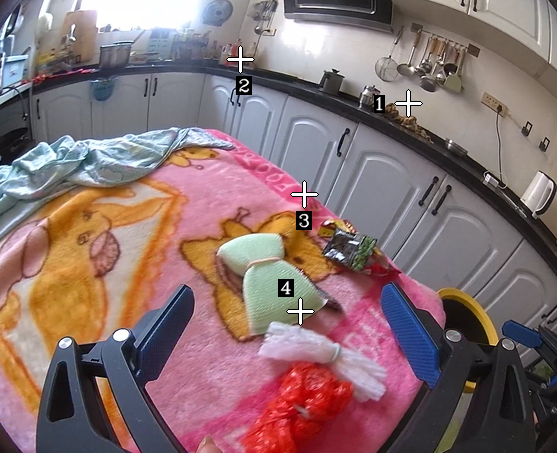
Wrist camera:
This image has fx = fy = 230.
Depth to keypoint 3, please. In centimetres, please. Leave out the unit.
45.9
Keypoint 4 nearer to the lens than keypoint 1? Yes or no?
Yes.
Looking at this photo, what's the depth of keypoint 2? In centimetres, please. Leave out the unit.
158.2
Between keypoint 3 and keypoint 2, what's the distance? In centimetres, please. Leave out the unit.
180.9
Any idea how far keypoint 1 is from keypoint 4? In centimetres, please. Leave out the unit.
137.1
